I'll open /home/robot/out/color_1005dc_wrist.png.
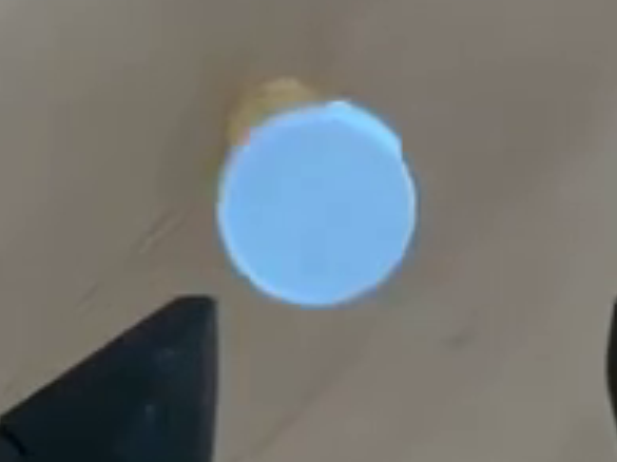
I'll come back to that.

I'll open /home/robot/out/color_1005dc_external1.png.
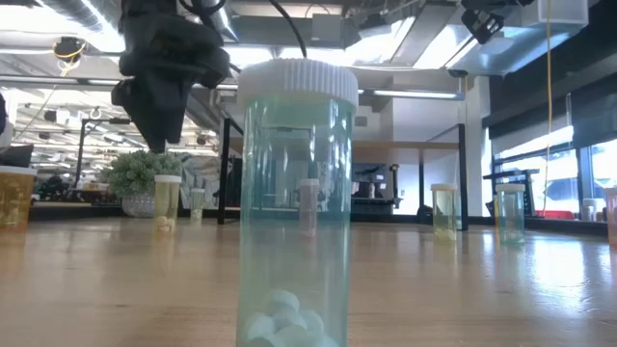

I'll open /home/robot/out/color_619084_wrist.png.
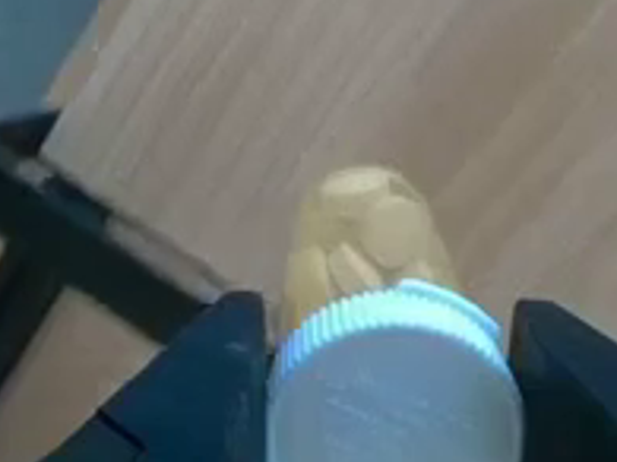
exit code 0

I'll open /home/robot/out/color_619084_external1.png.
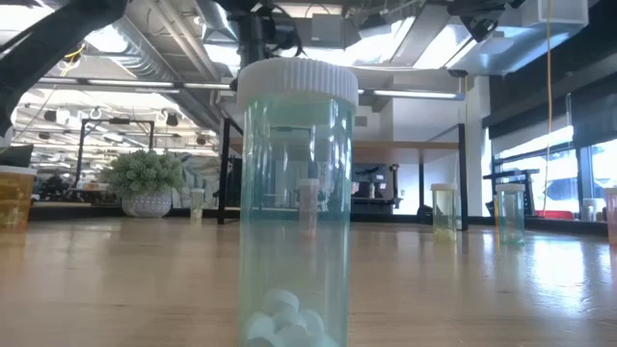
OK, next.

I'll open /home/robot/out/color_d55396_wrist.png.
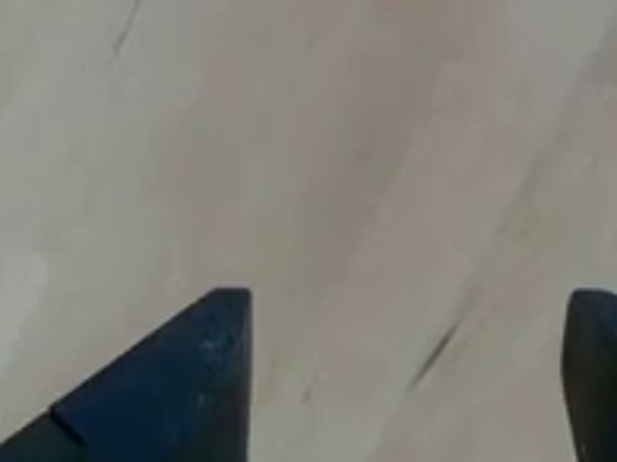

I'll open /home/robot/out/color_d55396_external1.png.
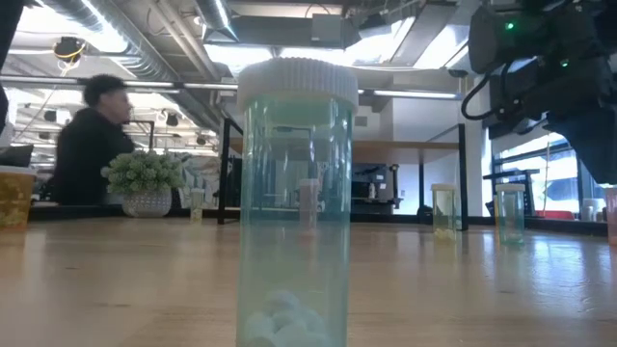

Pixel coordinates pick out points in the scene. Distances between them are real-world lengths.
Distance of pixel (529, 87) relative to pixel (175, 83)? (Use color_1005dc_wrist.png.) 7.1 cm.
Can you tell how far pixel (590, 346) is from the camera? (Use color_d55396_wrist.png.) 10.0 cm.
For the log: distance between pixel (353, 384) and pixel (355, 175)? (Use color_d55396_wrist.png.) 8.3 cm.
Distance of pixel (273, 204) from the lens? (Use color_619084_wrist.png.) 17.9 cm.
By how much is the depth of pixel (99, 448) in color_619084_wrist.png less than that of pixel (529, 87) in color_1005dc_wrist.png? 13.2 cm.
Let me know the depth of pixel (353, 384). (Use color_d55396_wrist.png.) 41.1 cm.
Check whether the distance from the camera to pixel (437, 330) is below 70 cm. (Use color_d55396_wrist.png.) Yes.
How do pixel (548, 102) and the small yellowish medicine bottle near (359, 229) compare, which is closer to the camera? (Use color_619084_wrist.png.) The small yellowish medicine bottle near (359, 229).
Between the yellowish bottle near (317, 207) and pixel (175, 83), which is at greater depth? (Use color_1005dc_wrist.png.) Pixel (175, 83).
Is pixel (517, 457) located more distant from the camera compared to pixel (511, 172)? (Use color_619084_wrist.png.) No.
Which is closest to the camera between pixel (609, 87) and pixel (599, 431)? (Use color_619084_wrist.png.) Pixel (599, 431).
